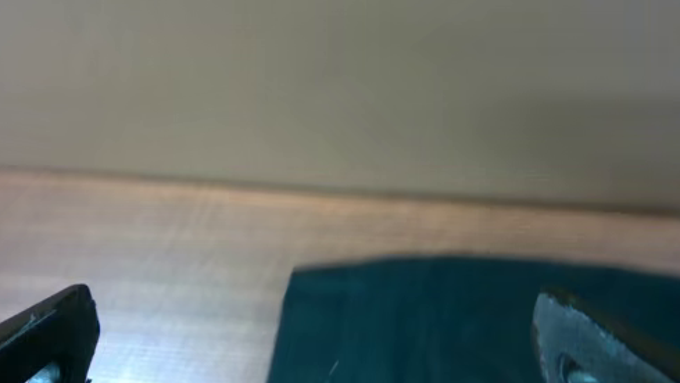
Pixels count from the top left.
remaining TCP advance to the black fabric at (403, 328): 12 centimetres
the black fabric lateral offset relative to the gripper: Right 5 centimetres
wrist cam up-down from the tool axis to the black fabric: Down 14 centimetres
